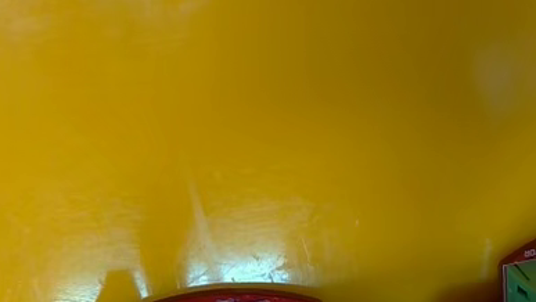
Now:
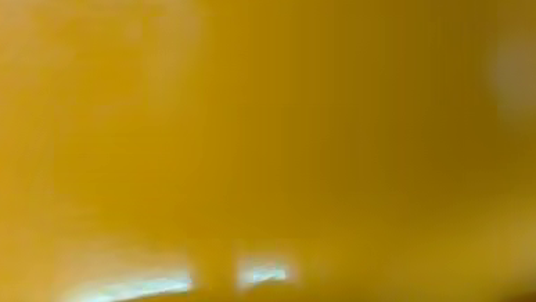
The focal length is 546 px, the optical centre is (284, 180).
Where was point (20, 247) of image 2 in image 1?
[24, 242]
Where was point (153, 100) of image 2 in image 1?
[138, 121]
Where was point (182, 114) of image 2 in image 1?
[162, 133]
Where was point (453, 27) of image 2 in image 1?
[387, 63]
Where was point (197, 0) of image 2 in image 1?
[174, 41]
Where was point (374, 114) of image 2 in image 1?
[323, 134]
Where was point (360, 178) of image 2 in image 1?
[313, 186]
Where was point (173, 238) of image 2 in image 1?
[155, 236]
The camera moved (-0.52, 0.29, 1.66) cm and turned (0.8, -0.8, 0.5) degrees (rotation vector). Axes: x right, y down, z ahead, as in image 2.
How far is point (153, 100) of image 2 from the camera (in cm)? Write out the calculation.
Same point in image 1: (138, 121)
Lens distortion: small
Without the rotation = (138, 121) rotated by (-0.8, 0.8, -0.5) degrees = (146, 130)
Disparity in y = 130 - 100 = 30 px
Pixels from centre = 130 - 180 = -50 px
Depth = (focal length · move down - pixels from centre · move ahead) / disparity = (546 · 0.29 - (-50) · 1.66) / 30 = (158.34 - (-83)) / 30 = 241.34 / 30 = 8.0 cm
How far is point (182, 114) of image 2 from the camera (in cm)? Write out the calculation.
Same point in image 1: (162, 133)
Lens distortion: small
Without the rotation = (162, 133) rotated by (-0.8, 0.8, -0.5) degrees = (170, 142)
Disparity in y = 142 - 114 = 28 px
Pixels from centre = 142 - 180 = -38 px
Depth = (focal length · move down - pixels from centre · move ahead) / disparity = (546 · 0.29 - (-38) · 1.66) / 28 = (158.34 - (-63.08)) / 28 = 221.42 / 28 = 7.9 cm
